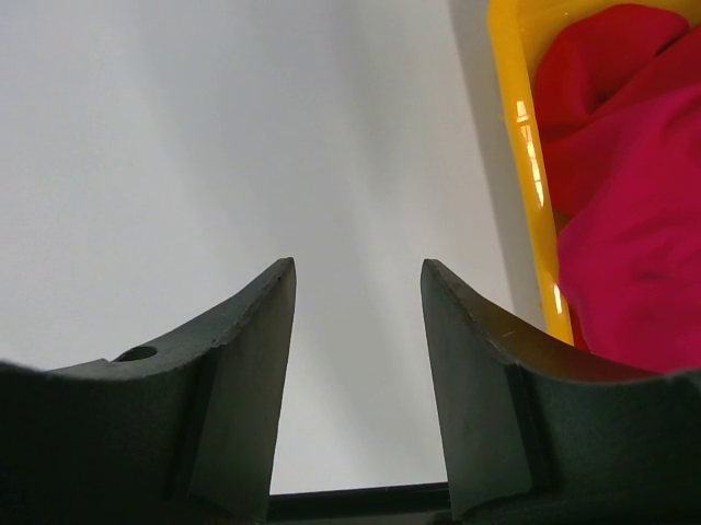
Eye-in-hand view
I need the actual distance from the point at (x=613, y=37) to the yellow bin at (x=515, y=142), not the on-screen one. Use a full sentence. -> Measured point to point, the point at (x=613, y=37) and the yellow bin at (x=515, y=142) are 0.069 meters apart.
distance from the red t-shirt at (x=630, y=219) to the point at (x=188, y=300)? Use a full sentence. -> Going straight from the red t-shirt at (x=630, y=219) to the point at (x=188, y=300) covers 0.277 meters.
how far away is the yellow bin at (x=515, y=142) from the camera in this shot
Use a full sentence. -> The yellow bin at (x=515, y=142) sits 0.198 meters from the camera.
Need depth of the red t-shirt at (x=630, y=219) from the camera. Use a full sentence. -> From the viewpoint of this photo, the red t-shirt at (x=630, y=219) is 0.176 meters away.
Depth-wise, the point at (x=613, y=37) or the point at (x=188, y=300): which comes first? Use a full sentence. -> Of the point at (x=613, y=37) and the point at (x=188, y=300), the lower depth value goes to the point at (x=613, y=37).
